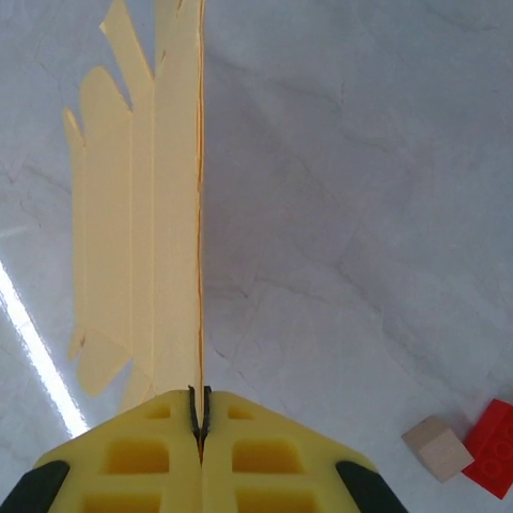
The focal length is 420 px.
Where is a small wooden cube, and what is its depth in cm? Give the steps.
Location: (440, 451)
Opposite edges: (421, 461), (454, 435)
Size in the image = √((454 - 421)² + (461 - 435)²) = 42 px
Actual size ≈ 3.1 cm
Distance from the camera = focal length × actual size / size in the image = 420 × 3.1 / 42 = 31.0 cm
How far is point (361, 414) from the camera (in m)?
0.34
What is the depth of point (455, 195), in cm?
35.3
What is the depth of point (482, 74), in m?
0.36
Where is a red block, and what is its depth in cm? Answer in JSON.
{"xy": [504, 437], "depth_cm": 31.3}
